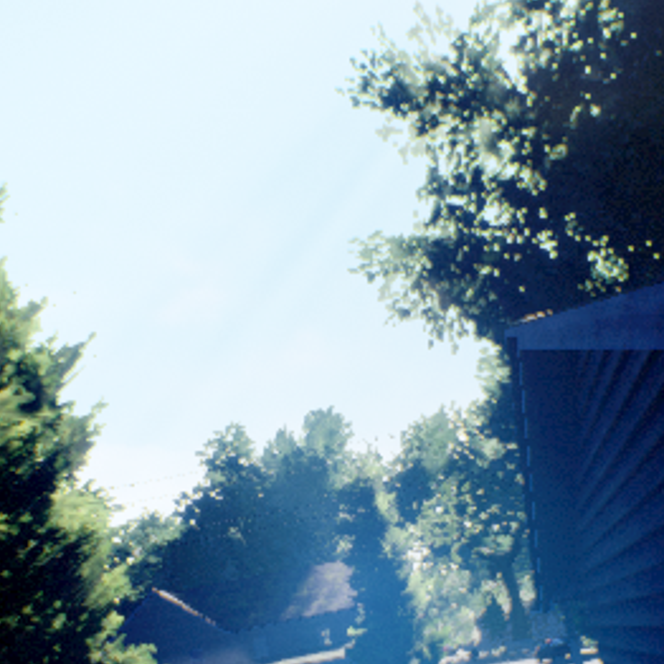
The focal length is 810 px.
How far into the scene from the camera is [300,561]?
2799 inches

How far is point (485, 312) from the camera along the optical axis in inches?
1003

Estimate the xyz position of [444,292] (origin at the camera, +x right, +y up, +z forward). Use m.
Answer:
(3.31, 0.94, 24.55)

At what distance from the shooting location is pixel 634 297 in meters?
2.47

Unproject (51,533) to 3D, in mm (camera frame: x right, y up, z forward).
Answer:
(-4403, -3195, 12348)

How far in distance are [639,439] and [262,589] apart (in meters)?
62.4

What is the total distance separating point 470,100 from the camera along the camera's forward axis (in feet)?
81.5

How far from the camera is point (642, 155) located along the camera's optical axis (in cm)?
2322

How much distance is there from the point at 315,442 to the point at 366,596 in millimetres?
26740

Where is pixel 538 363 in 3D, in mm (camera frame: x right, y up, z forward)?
(1869, -338, 7440)

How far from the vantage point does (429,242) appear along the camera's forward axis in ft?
84.7

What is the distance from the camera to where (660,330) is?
2.59 m

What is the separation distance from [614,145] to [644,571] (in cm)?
1984

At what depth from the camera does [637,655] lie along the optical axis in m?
7.33

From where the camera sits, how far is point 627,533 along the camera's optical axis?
21.8 feet
